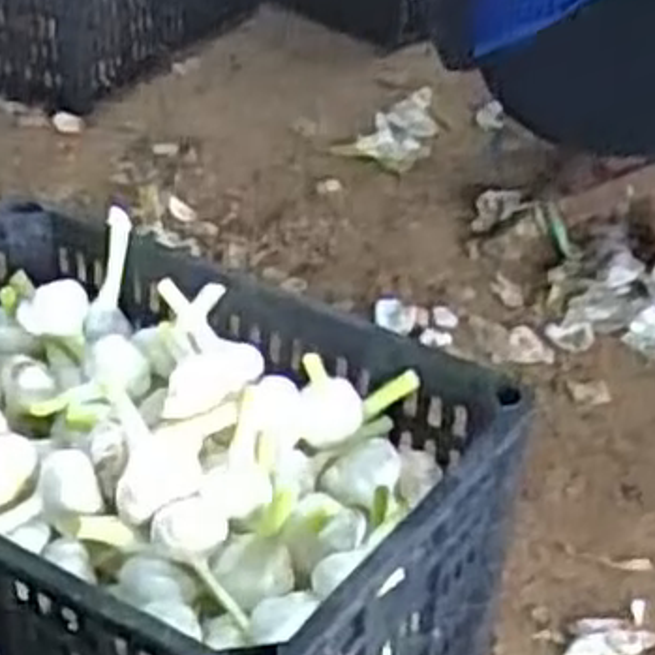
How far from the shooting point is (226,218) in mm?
1509

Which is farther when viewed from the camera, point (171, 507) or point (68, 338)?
point (68, 338)

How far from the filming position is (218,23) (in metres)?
1.908

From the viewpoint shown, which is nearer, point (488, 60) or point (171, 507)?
point (171, 507)

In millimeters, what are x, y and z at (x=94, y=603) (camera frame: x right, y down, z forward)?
(-117, 139, 629)

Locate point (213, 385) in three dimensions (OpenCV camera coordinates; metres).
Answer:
(-0.074, 0.037, 0.818)

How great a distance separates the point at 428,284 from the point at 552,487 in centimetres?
32.5

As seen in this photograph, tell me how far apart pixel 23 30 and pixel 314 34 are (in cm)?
44.0

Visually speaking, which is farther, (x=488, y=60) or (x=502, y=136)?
(x=502, y=136)

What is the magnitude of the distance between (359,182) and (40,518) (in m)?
0.950

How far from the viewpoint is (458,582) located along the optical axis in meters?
0.833

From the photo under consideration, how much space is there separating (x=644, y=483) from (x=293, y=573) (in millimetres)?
454

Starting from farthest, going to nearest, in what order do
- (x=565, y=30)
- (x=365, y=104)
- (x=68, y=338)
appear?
1. (x=365, y=104)
2. (x=565, y=30)
3. (x=68, y=338)

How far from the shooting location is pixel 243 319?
895 mm

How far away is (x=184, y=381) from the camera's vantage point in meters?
0.817

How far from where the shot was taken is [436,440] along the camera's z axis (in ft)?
2.833

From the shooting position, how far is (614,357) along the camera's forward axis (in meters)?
1.292

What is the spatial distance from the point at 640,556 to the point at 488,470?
1.064ft

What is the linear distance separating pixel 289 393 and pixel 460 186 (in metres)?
0.846

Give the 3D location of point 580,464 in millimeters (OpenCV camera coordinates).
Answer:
(221, 121, 1144)

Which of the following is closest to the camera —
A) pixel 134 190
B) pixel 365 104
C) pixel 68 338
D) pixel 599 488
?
pixel 68 338

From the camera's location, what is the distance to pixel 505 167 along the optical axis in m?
1.605

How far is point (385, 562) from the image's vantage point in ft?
2.231
